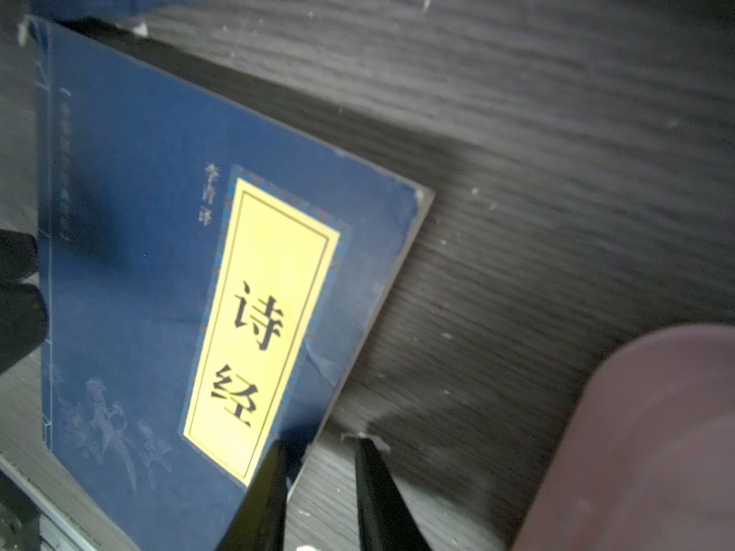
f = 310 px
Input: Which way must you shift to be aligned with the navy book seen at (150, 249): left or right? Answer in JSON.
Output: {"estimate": "left"}
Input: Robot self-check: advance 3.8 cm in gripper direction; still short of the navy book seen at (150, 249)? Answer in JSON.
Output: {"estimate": false}
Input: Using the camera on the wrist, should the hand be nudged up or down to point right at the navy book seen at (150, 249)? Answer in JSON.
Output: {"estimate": "up"}
